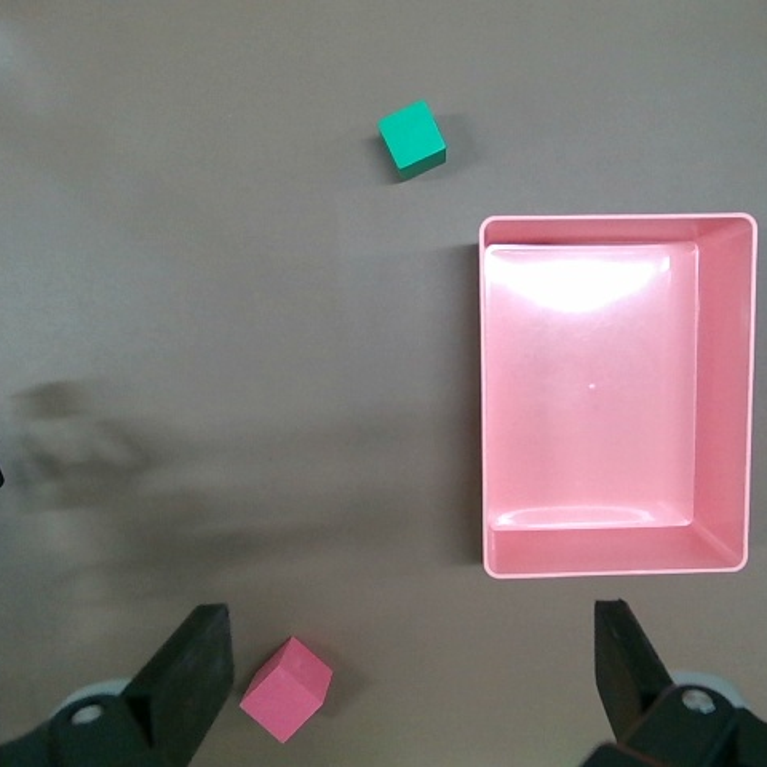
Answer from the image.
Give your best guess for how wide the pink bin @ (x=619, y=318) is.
around 25.5cm
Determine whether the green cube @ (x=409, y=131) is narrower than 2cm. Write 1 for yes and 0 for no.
0
